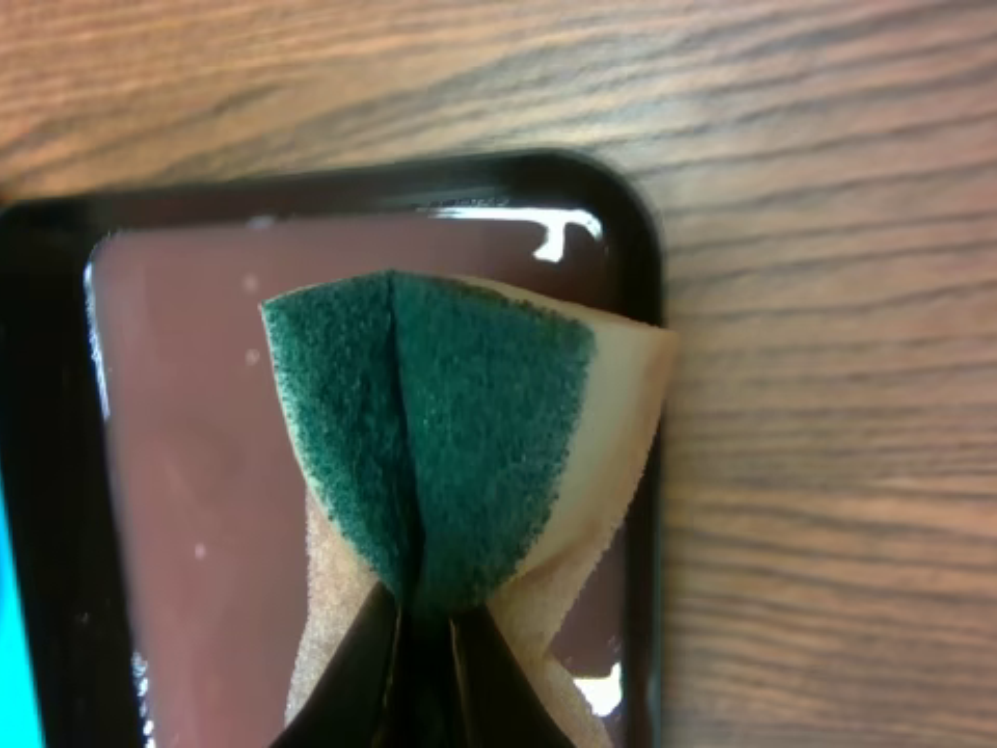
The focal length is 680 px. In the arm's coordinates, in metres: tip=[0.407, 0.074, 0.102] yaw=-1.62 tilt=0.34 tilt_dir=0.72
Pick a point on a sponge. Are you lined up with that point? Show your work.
Sponge: pixel (472, 391)
Going straight down, the gripper lands at: (420, 618)
Offset right in the picture ≈ 0.006 m
Offset up in the picture ≈ 0.033 m
Picture right, in the arm's axes = (cos(yaw), sin(yaw)) = (cos(-1.62), sin(-1.62)) = (-0.049, -0.999)
Picture up, in the arm's axes = (-sin(yaw), cos(yaw)) = (0.999, -0.049)
Move = offset right · picture right + offset up · picture up = 0.006 · (-0.049, -0.999) + 0.033 · (0.999, -0.049) = (0.033, -0.008) m
Goal = tip + move = (0.407, 0.074) + (0.033, -0.008) = (0.440, 0.066) m
Length of the move = √(0.033² + (-0.008)²) = 0.034 m
Lined up (within 0.02 m)? 0.034 ≥ 0.02, so no
